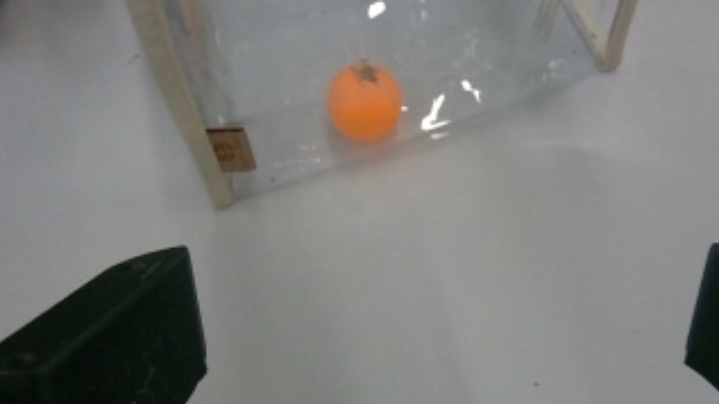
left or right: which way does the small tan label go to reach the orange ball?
Right.

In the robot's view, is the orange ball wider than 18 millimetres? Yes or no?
Yes.

